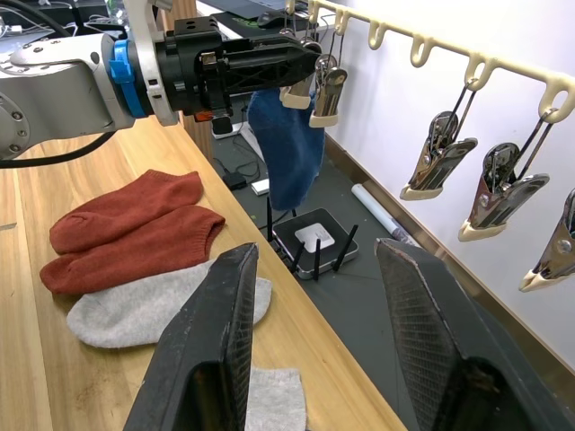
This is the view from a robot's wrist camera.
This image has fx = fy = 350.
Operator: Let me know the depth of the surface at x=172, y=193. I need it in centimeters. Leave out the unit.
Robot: 45.0
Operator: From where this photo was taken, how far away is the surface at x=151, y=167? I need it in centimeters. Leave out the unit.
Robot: 50.0
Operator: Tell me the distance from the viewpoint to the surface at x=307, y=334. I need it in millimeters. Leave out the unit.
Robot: 332
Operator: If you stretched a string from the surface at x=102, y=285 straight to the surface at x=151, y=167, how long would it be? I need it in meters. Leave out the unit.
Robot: 0.210
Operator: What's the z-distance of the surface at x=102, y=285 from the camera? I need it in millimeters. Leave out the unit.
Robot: 343
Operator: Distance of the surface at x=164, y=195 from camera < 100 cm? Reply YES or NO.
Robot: YES
